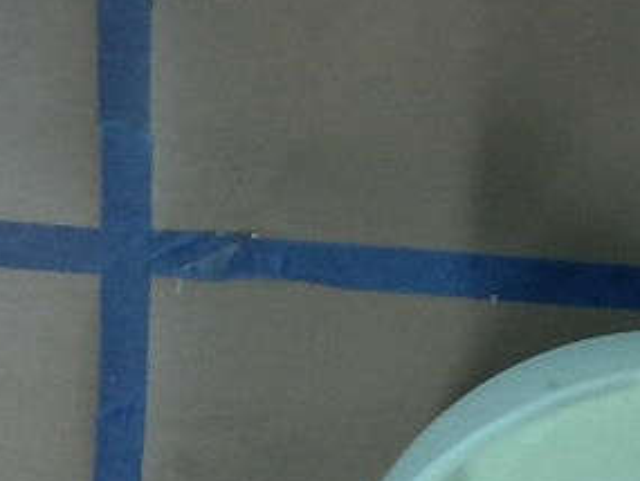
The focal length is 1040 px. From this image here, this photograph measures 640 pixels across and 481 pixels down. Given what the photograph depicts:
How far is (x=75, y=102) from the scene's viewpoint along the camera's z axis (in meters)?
0.210

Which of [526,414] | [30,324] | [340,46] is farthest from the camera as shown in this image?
[30,324]

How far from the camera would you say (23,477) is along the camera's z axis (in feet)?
0.776

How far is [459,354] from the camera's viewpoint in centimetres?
22.3

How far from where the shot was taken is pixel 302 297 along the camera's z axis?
22.1cm

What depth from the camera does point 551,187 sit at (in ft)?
0.690

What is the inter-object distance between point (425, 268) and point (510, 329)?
0.076 ft

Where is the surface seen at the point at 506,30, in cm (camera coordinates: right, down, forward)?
(3.6, -4.1, 20.1)

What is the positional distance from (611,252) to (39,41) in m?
0.122

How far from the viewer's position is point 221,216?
0.216 m

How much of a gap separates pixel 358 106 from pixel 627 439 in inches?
3.65

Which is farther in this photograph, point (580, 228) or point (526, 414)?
point (580, 228)

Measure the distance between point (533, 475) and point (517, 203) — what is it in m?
0.061

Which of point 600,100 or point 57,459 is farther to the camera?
point 57,459

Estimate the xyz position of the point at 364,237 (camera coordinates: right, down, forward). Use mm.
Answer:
(9, -1, 216)

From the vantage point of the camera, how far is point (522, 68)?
20.3cm

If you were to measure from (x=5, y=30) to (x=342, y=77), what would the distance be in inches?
2.55

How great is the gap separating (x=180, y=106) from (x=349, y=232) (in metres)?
0.042

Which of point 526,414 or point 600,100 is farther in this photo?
point 600,100

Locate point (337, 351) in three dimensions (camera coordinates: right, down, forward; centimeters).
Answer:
(0.4, 2.4, 22.4)

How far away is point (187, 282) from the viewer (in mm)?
221

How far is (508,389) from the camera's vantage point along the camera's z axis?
0.186 m

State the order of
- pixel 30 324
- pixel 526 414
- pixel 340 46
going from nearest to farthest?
pixel 526 414 < pixel 340 46 < pixel 30 324
